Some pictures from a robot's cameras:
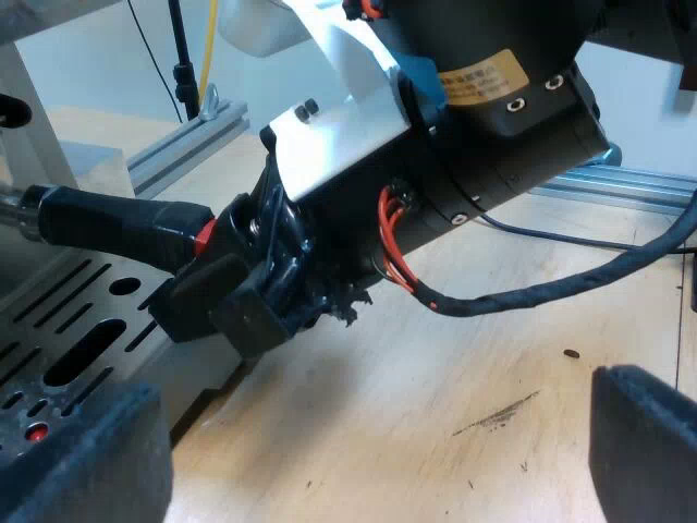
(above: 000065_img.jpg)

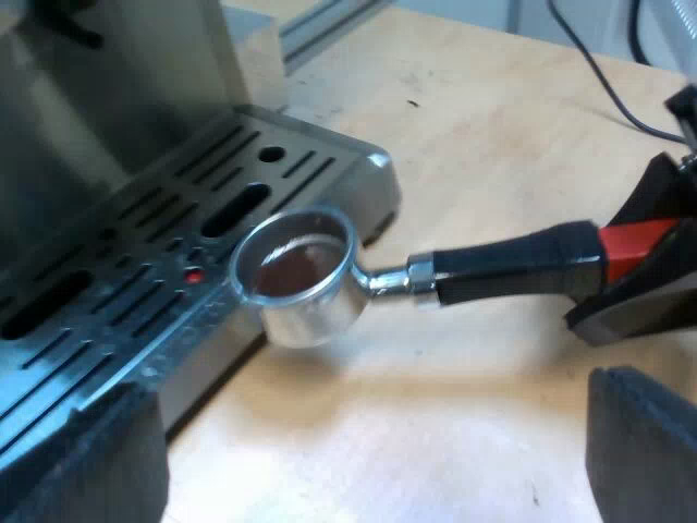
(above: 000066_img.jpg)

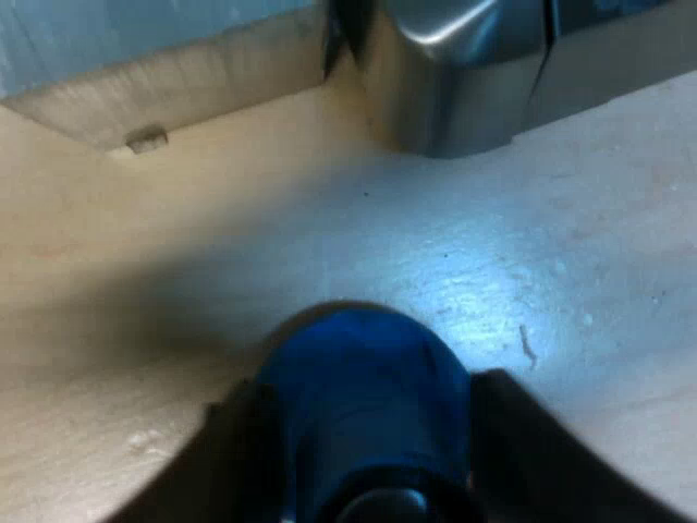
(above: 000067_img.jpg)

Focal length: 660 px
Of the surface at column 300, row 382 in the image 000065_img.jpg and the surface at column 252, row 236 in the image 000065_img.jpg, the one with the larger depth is the surface at column 300, row 382 in the image 000065_img.jpg.
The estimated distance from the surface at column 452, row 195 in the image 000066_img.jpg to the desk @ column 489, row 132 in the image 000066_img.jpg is 9.0 cm.
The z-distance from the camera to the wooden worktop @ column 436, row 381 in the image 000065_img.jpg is 41.3 cm.
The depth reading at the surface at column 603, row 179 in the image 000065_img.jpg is 59.0 cm.
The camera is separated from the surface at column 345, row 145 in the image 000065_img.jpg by 23.0 cm.
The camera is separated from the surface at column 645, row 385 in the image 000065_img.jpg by 10.6 cm.
